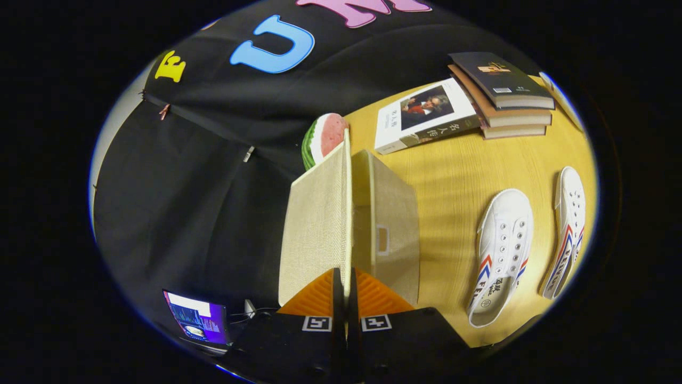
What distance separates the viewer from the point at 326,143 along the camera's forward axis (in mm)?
511

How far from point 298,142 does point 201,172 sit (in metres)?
0.647

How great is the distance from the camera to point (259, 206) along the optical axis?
1006mm

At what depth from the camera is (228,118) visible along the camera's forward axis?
0.745 metres

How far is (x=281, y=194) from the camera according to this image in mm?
1113

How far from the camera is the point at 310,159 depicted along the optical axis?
20.43 inches

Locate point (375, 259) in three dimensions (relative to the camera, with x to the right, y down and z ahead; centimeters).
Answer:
(3.2, 7.7, 18.3)

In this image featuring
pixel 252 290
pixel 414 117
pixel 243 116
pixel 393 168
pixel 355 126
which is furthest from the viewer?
pixel 252 290

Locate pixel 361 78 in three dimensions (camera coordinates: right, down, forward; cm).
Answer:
(6.1, -56.5, 55.2)

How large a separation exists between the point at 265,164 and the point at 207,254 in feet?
2.516

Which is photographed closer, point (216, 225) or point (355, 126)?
point (355, 126)

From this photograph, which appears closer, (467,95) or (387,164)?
(467,95)

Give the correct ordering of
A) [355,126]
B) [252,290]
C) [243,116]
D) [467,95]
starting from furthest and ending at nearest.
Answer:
[252,290] → [243,116] → [355,126] → [467,95]

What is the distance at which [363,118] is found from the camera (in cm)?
62.8

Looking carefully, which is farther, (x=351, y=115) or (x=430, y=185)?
(x=351, y=115)

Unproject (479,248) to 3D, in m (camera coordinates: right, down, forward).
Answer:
(0.216, 0.092, 0.214)

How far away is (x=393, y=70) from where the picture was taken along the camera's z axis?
482 millimetres

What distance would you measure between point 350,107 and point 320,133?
1.112 ft

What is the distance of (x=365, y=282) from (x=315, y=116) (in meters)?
0.884

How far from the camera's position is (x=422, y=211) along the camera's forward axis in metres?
0.342

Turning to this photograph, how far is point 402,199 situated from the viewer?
11.36 inches

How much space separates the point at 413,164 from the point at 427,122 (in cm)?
12.3

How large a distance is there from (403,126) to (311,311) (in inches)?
17.71
